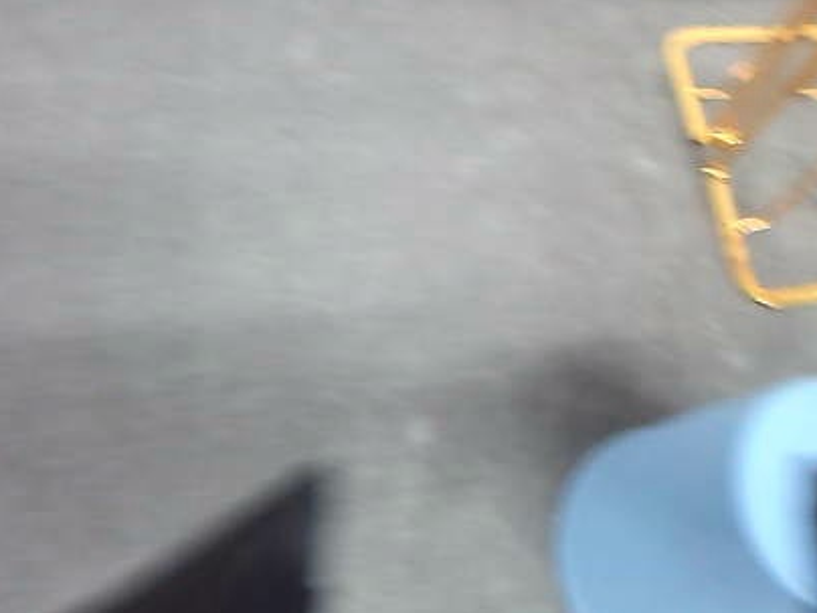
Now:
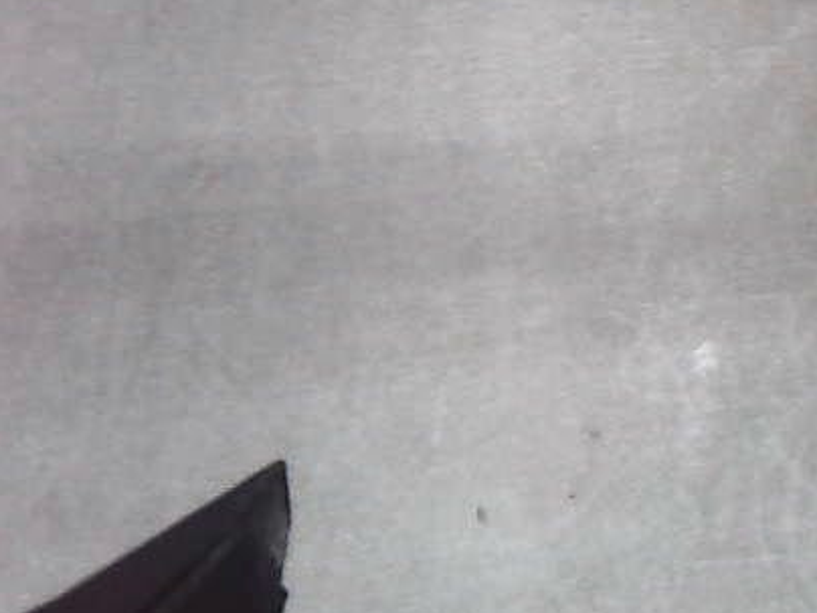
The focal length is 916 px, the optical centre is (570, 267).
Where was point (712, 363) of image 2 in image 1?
[427, 436]
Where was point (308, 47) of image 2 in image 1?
[26, 150]
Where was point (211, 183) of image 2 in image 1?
out of view
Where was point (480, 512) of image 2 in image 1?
hidden
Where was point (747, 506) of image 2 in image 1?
[459, 570]
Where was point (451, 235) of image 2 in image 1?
[166, 323]
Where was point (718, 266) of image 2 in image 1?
[432, 345]
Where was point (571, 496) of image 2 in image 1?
hidden
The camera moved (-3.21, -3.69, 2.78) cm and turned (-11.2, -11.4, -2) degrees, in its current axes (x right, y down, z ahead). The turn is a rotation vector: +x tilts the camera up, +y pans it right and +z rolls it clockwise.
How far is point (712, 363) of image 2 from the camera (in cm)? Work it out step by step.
Match in image 1: (427, 436)
Lens distortion: small
Corrected for the turn = (427, 436) rotated by (11.2, 11.4, 2) degrees = (609, 252)
Parallax in y = 252 - 363 = -111 px
Pixels from centre = 252 - 267 = -15 px
Depth = (focal length * move down - pixels from centre * move ahead) / parallax = (916 * (-3.69) - (-15) * 2.78) / (-111) = (-3380.04 - (-41.7)) / (-111) = -3338.34 / (-111) = 30.1 cm
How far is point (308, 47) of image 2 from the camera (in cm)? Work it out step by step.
Match in image 1: (26, 150)
Lens distortion: small
Corrected for the turn = (26, 150) rotated by (11.2, 11.4, 2) degrees = (239, -35)
Parallax in y = -35 - 47 = -82 px
Pixels from centre = -35 - 267 = -302 px
Depth = (focal length * move down - pixels from centre * move ahead) / parallax = (916 * (-3.69) - (-302) * 2.78) / (-82) = (-3380.04 - (-839.56)) / (-82) = -2540.48 / (-82) = 31.0 cm
